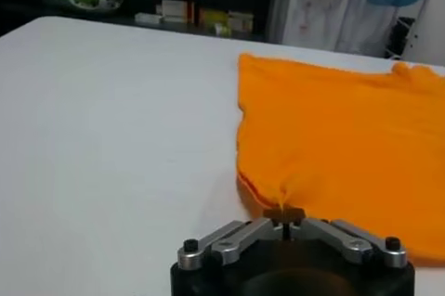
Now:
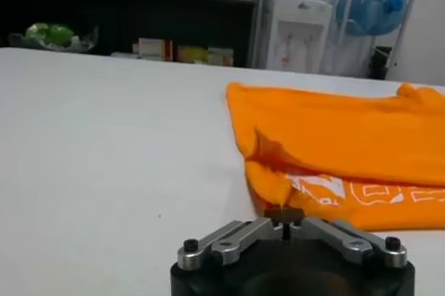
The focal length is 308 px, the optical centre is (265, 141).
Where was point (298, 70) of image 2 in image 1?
[316, 39]
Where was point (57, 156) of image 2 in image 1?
[96, 113]
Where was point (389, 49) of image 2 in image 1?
[412, 20]
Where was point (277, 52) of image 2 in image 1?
[295, 20]
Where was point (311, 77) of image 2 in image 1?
[314, 53]
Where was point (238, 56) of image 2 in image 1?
[257, 20]
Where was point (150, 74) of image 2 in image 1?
[170, 45]
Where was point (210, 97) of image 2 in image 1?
[218, 69]
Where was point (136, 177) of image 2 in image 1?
[154, 133]
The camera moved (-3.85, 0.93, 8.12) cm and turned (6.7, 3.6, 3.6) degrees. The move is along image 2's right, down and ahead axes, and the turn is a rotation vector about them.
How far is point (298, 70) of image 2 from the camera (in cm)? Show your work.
In image 1: (316, 39)
Lens distortion: small
Without the rotation = (316, 39) rotated by (-6.7, -3.6, -3.6) degrees = (290, 76)
Disparity in x = 290 − 298 = -8 px, too small to triangulate
Depth ≈ 161.8 cm
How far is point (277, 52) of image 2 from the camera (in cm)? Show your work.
In image 1: (295, 20)
Lens distortion: small
Without the rotation = (295, 20) rotated by (-6.7, -3.6, -3.6) degrees = (269, 59)
Disparity in x = 269 − 277 = -8 px, too small to triangulate
Depth ≈ 153.6 cm
